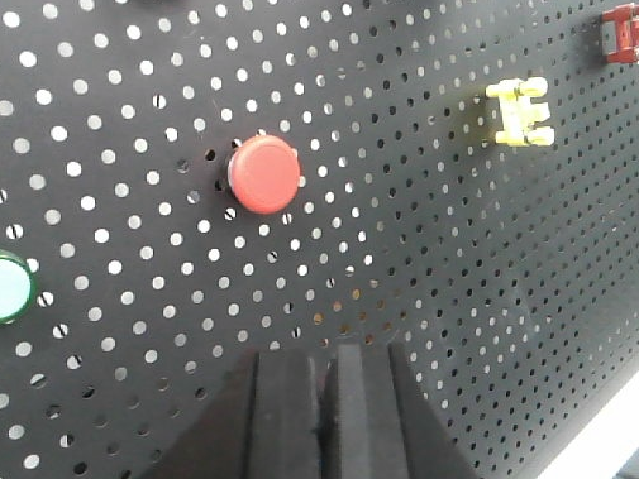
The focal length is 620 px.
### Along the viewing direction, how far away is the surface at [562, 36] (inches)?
19.1 in.

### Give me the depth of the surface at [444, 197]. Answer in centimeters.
42.4 cm.

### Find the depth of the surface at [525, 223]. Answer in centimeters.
47.8 cm.

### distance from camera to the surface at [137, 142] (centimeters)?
29.3 cm.

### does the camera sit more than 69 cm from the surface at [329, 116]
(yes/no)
No.

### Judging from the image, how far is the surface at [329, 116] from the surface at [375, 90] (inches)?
1.5 in.

